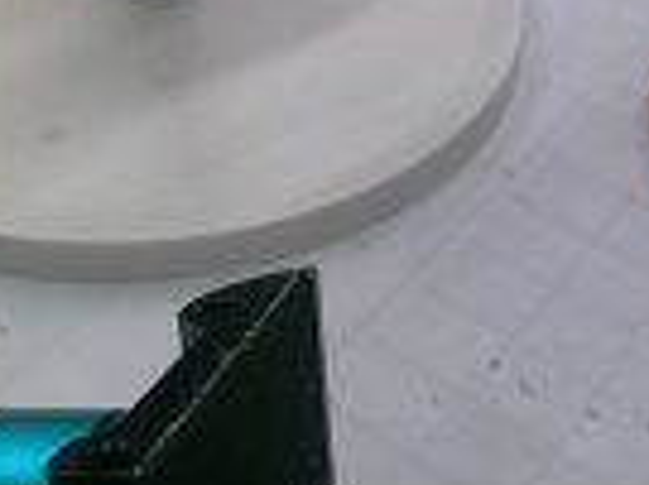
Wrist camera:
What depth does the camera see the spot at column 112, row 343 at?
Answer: 245 mm.
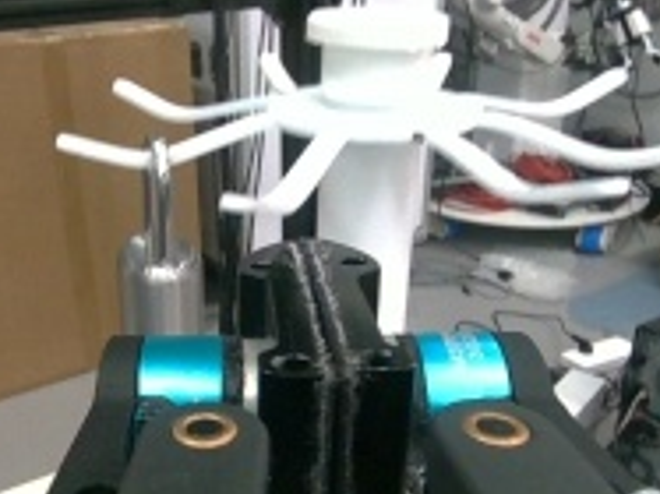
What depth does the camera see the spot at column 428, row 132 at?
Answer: 137 mm.
